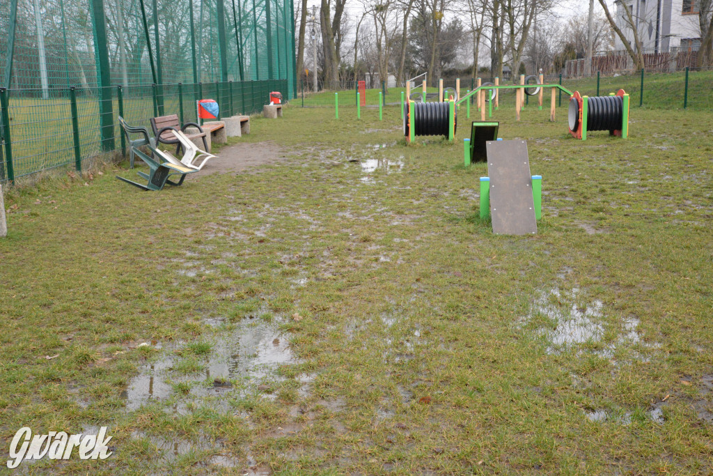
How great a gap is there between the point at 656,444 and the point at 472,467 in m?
0.93

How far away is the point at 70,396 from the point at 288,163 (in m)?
10.1

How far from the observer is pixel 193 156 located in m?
11.9

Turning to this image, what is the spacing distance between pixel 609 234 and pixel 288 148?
10.3 meters

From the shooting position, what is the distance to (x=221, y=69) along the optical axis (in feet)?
73.8

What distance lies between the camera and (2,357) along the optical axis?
13.7 ft

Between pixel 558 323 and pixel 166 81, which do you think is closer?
pixel 558 323

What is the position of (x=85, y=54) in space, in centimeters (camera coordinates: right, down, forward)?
(-517, -350, 1233)

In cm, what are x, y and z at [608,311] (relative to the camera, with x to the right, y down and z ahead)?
(189, 55, 484)

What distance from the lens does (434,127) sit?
51.1 ft

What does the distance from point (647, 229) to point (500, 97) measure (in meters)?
29.1

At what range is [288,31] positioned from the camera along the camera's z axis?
1480 inches

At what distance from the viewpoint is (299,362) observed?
414 cm

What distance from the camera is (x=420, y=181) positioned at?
1071cm

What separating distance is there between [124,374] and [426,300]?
2.34 meters

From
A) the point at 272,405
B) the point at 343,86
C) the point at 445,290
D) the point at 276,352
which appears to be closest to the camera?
the point at 272,405

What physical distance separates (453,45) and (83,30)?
2731 inches

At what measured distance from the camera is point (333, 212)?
8.62m

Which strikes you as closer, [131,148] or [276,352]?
[276,352]

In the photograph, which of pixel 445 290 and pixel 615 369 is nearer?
pixel 615 369

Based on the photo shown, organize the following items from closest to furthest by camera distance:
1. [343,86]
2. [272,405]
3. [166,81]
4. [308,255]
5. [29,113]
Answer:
[272,405] < [308,255] < [29,113] < [166,81] < [343,86]

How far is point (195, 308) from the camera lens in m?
5.14

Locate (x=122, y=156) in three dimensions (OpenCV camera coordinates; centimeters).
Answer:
(-481, -168, 1332)
